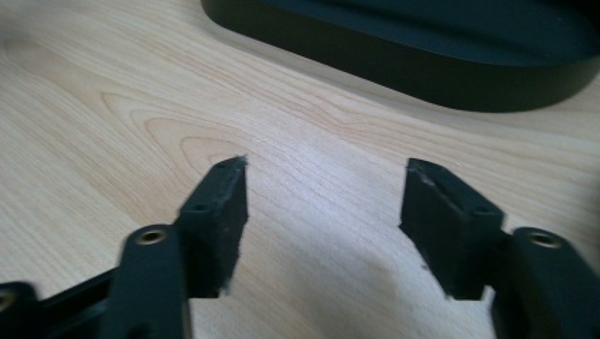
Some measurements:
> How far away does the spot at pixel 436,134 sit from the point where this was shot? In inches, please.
About 6.1 inches.
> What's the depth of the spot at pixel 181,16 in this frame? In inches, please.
About 9.5 inches.
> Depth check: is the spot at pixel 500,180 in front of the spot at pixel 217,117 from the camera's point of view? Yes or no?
Yes.
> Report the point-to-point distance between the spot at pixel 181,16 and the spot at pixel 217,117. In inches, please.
About 4.9 inches.
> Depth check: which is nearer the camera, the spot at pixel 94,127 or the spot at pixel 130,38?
The spot at pixel 94,127.
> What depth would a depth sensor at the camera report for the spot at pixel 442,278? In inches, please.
About 3.2 inches.
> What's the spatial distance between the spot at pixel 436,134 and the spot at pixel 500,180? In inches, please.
About 1.4 inches.
